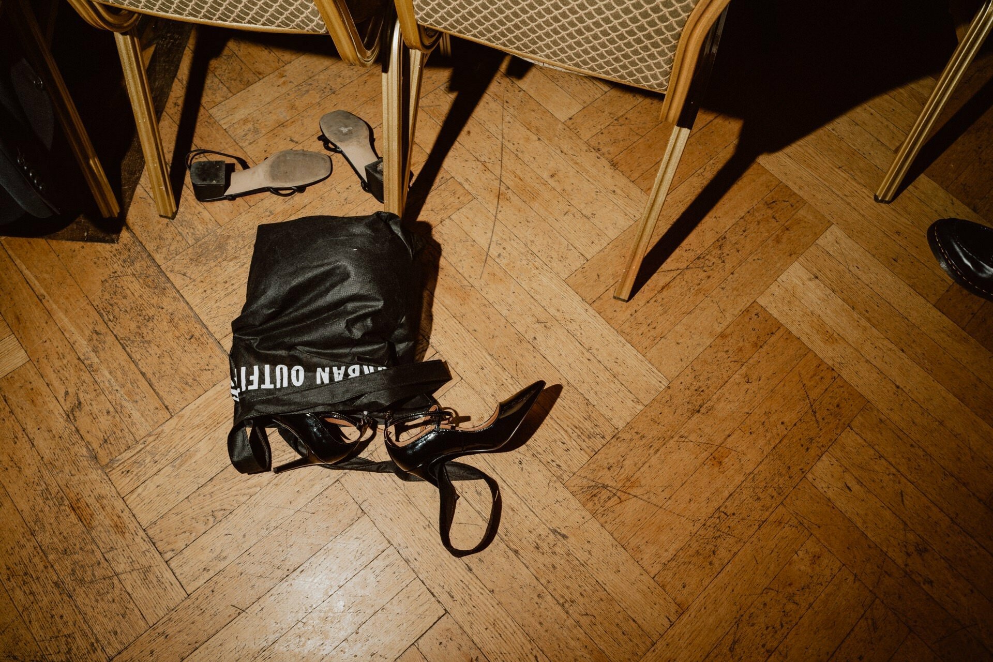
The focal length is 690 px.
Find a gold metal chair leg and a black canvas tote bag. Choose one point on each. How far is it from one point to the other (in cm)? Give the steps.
Gold metal chair leg: pixel (398, 118), depth ≈ 105.3 cm
Black canvas tote bag: pixel (327, 327), depth ≈ 102.0 cm
Gap across the image ≈ 33.4 cm
Depth gap = 105.3 - 102.0 = 3.3 cm
Distance = √(gap across the image² + depth gap²) = √(33.4² + 3.3²) = 33.6 cm
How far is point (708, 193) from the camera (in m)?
1.265
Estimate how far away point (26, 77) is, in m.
1.029
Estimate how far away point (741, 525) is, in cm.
104.2
